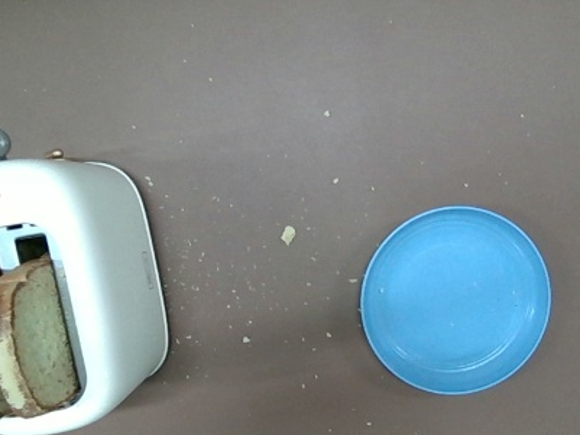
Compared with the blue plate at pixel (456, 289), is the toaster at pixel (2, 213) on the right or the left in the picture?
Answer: left
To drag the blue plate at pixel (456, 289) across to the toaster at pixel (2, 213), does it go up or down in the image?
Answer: up
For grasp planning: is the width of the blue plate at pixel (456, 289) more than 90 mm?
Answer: Yes.
